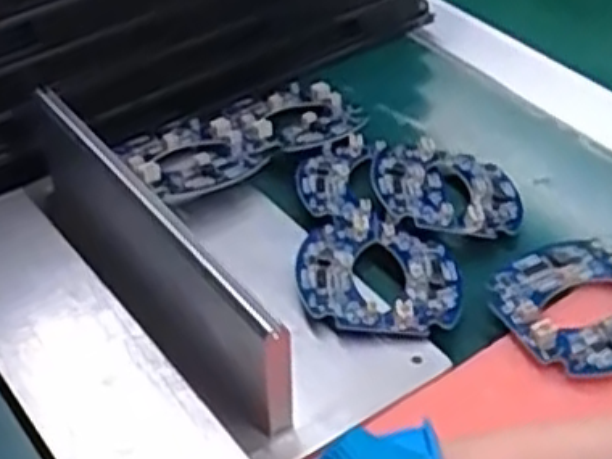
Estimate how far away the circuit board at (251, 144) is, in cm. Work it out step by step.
Edges: (139, 178), (344, 100)
Real size ≈ 10.4 cm
Apparent size = √((344 - 139)² + (178 - 100)²) = 219 px
Focal length ≈ 950 px
Distance = focal length × real size / apparent size = 950 × 10.4 / 219 = 45.1 cm
